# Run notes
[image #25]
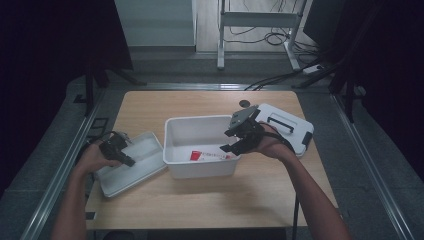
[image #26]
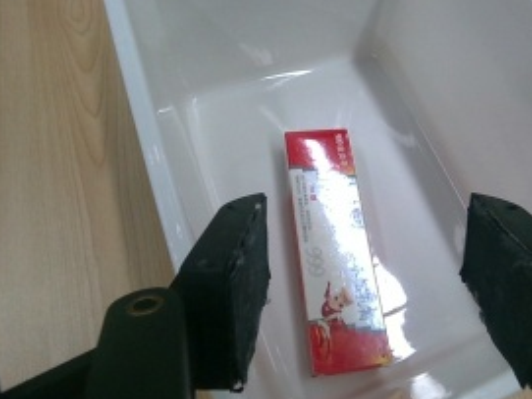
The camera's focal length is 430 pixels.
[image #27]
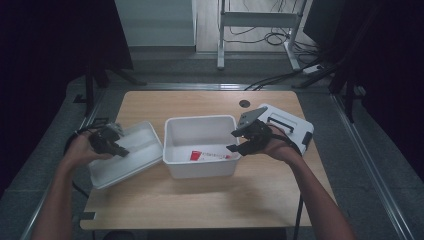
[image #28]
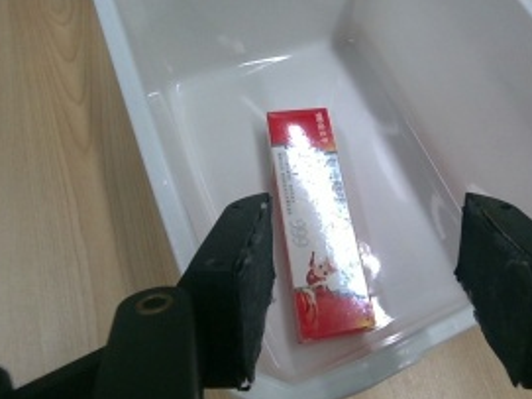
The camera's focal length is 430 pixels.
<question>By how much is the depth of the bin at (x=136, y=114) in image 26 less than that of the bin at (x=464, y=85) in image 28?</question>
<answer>10.8 cm</answer>
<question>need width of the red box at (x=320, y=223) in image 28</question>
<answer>4.0 cm</answer>
